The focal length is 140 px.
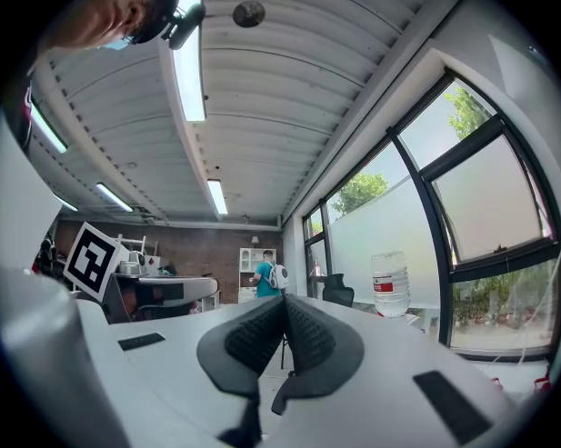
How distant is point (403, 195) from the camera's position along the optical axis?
118.5cm

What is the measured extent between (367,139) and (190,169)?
2.98m

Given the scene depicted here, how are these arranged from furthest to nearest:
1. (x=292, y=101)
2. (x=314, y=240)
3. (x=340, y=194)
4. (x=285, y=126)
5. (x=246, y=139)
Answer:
(x=314, y=240) → (x=340, y=194) → (x=246, y=139) → (x=285, y=126) → (x=292, y=101)

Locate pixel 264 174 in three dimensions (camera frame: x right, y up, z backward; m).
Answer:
(-0.322, 0.964, -2.614)

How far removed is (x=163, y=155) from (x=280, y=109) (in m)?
2.13

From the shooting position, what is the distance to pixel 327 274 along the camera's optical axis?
236.1 cm

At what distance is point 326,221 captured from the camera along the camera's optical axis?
2650mm

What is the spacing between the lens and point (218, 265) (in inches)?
156.58

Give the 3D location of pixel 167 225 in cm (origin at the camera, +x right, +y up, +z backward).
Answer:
(-372.8, -4.3, -383.8)

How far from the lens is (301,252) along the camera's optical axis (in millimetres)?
3536

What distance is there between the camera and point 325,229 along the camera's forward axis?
260.5cm

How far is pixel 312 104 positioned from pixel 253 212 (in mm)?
3257

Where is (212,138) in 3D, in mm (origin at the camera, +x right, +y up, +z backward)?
(-1009, 1266, -1742)

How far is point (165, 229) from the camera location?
3.90 m

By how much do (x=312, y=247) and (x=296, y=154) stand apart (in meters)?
2.23

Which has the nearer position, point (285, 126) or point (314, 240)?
point (285, 126)

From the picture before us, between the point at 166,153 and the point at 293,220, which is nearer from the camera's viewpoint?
the point at 166,153

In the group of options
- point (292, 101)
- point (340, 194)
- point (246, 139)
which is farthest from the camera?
point (340, 194)

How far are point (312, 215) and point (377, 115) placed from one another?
2.64m

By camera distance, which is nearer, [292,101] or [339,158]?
[292,101]

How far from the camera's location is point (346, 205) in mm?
2169

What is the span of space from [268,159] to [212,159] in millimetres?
977

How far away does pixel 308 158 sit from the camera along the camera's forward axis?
2225 millimetres
